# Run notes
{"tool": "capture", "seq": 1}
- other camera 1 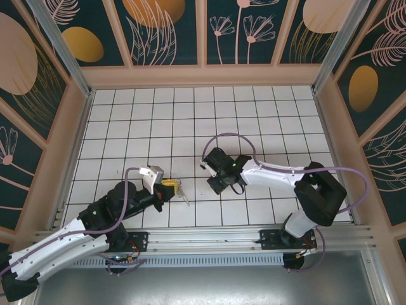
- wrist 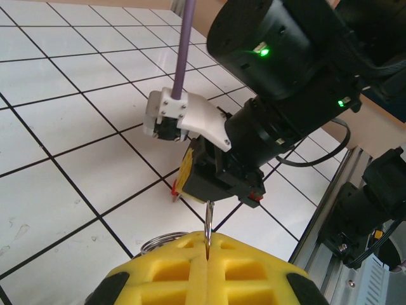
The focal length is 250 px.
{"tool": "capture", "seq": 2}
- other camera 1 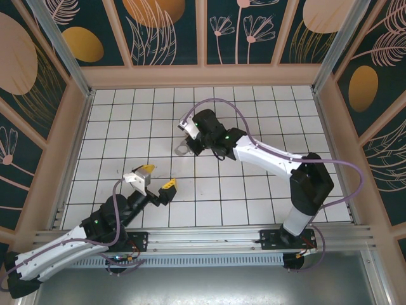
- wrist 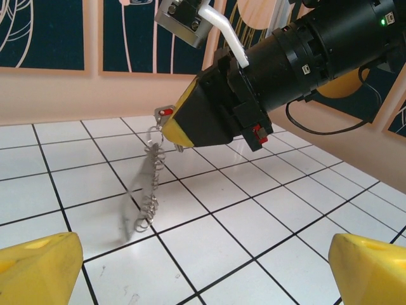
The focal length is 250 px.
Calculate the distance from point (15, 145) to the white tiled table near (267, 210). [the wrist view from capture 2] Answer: 48.6 cm
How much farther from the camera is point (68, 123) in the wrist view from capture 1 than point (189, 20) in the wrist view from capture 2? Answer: 17.5 cm
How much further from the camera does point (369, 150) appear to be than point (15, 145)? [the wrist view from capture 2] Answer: 23.3 cm
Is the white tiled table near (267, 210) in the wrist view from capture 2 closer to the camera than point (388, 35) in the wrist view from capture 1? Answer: No
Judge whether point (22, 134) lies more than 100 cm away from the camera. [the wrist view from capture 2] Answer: No
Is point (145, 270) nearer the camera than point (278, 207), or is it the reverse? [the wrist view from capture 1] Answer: Point (145, 270)
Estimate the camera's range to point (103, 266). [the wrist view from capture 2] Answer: 29.6 cm
